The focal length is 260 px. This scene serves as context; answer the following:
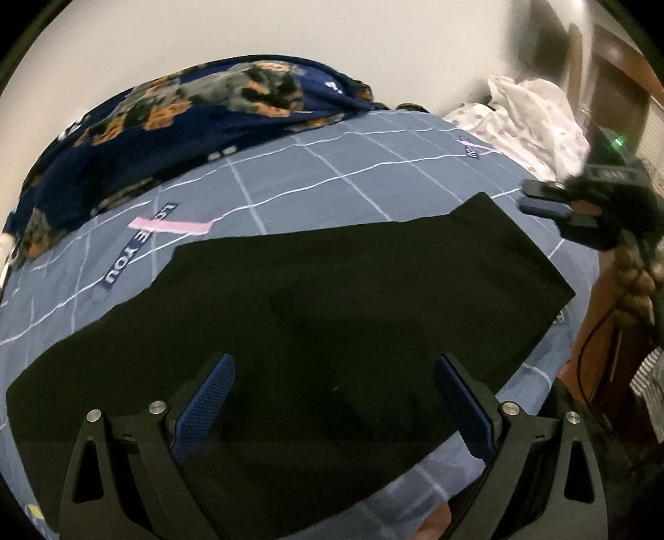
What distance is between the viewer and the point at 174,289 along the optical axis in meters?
0.176

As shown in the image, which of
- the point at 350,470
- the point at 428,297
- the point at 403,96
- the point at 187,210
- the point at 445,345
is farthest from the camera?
the point at 403,96

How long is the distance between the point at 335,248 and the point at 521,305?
186 mm

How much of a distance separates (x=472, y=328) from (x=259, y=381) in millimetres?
161

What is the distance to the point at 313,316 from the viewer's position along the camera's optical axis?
17.7 cm

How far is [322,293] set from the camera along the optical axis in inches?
7.49

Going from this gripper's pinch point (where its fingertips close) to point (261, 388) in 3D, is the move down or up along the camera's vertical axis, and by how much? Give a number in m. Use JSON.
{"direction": "down", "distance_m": 0.031}

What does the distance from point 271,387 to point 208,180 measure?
29.9 cm

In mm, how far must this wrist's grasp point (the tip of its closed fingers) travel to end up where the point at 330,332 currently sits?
40

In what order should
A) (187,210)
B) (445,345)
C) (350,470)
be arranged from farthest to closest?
(187,210) → (445,345) → (350,470)

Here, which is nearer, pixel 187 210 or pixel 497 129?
pixel 187 210

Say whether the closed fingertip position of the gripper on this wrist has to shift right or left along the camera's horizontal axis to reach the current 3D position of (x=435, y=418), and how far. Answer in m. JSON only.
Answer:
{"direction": "right", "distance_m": 0.067}

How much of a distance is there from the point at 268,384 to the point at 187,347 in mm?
61

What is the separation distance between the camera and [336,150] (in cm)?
37.0

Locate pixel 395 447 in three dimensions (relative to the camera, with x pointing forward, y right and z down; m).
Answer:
(0.129, 0.038, 0.102)

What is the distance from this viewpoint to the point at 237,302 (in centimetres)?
17.6

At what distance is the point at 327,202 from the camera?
0.928 ft

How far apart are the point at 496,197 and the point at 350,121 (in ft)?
1.105

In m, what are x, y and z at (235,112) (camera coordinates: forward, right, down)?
(0.315, -0.153, -0.264)

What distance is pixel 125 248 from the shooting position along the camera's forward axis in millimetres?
228

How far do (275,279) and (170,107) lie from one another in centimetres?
34.7

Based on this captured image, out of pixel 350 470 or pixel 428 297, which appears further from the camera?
pixel 428 297

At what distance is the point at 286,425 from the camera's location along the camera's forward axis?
131 millimetres

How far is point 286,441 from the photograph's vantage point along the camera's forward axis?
126mm

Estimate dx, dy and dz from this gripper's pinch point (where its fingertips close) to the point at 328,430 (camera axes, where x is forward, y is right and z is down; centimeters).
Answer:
(0.2, -0.3, 5.4)

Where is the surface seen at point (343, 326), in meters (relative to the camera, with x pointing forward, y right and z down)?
(0.175, 0.007, 0.031)

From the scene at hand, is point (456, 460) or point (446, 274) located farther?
point (446, 274)
